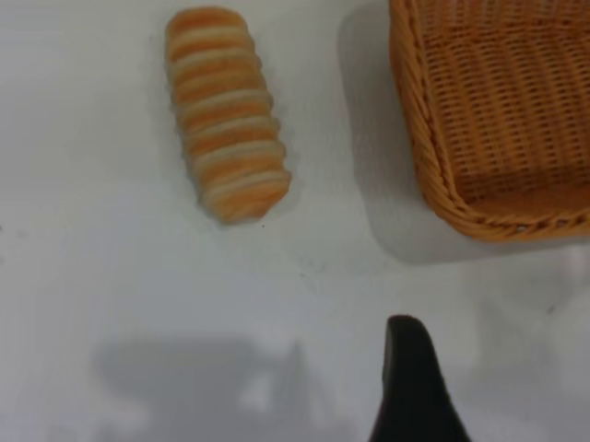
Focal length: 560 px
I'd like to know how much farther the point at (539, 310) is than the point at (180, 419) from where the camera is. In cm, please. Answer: approximately 5.6 cm
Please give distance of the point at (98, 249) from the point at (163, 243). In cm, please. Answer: approximately 3.6 cm
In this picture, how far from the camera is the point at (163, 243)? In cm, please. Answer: approximately 33.1 cm
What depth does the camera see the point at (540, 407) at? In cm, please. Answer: approximately 34.2 cm
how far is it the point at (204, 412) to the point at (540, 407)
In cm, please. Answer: approximately 19.9 cm
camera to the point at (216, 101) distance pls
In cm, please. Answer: approximately 31.3 cm
